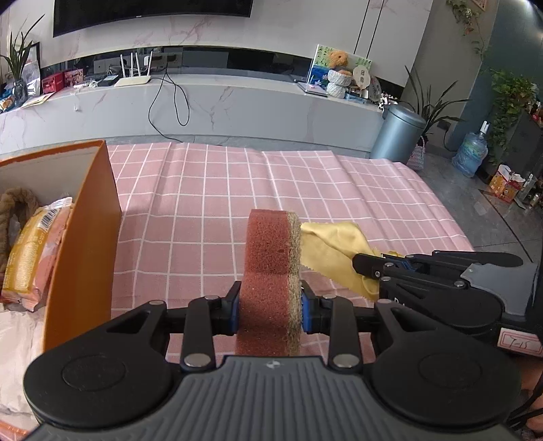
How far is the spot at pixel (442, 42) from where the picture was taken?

1.183 m

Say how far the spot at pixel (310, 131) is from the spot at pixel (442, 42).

1.354 m

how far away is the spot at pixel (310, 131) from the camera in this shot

1.411 m

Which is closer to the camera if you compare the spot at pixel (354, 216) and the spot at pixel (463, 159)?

the spot at pixel (354, 216)

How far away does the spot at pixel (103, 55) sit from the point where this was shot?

1.009 m

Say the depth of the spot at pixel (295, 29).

1.150 m

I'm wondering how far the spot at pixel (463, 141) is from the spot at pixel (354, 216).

2.321 m

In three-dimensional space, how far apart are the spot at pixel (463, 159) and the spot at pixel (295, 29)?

1.860 m

